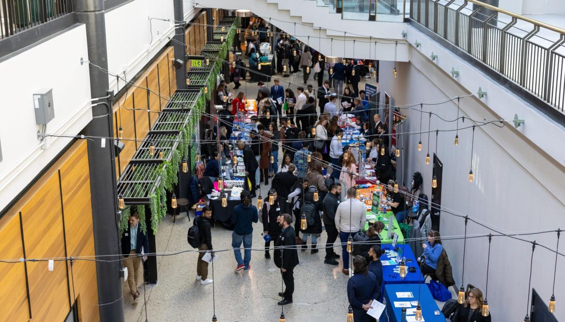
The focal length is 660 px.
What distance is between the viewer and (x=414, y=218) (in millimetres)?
13070

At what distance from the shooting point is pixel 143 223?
1021cm

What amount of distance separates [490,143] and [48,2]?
650cm

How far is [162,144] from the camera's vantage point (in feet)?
36.4

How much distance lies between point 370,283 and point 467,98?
12.1 feet

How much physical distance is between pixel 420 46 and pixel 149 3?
5864mm

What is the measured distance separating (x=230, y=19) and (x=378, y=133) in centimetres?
1005

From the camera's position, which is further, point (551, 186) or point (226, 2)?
point (226, 2)

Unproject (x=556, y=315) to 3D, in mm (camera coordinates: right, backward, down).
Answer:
(3193, -7676, 1801)

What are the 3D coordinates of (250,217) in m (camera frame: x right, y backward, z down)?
(-0.56, -11.39, 0.97)

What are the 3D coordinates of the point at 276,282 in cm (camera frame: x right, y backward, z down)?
(-10, -1161, 213)

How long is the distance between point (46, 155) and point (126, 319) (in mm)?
4300

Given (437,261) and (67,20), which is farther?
(437,261)

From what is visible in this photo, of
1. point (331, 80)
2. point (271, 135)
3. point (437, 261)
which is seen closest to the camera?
point (437, 261)

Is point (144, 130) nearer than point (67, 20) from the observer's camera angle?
No

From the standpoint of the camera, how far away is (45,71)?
677cm

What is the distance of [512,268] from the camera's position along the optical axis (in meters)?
9.02

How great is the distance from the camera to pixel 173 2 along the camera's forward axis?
13914 millimetres

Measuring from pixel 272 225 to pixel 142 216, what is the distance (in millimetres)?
2930

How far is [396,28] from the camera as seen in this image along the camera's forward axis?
50.5 feet

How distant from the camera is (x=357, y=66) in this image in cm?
2333

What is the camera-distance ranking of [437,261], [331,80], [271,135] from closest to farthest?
[437,261] < [271,135] < [331,80]

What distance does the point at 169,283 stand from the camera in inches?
454
